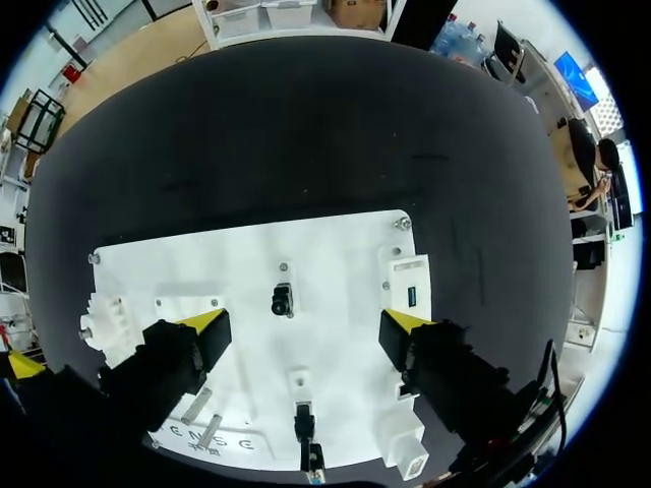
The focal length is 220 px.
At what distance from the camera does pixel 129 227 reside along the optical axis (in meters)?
0.138

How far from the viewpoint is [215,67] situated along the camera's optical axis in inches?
6.12

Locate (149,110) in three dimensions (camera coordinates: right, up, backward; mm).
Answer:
(-176, 137, -148)

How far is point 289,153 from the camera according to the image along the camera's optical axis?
0.149 m

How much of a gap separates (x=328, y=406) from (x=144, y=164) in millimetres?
258

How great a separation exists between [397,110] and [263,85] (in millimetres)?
121

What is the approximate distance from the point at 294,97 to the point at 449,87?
0.599 ft

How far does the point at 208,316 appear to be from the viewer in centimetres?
8.6

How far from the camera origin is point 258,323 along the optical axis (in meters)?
0.134

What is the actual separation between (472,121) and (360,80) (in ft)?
0.437

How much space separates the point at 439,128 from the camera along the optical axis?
15.9 cm

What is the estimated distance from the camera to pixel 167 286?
0.133 meters

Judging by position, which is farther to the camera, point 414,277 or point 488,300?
point 488,300

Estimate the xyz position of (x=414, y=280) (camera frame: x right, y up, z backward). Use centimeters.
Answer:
(6.1, -2.6, -11.9)

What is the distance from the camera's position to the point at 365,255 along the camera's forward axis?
141 millimetres

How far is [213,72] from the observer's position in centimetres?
15.5

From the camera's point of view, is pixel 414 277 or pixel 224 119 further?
pixel 224 119

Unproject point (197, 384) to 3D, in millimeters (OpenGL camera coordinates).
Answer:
(-46, -59, -62)

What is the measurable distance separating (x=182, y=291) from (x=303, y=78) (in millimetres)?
205

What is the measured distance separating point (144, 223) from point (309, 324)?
0.155 m

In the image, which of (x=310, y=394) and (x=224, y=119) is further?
(x=224, y=119)
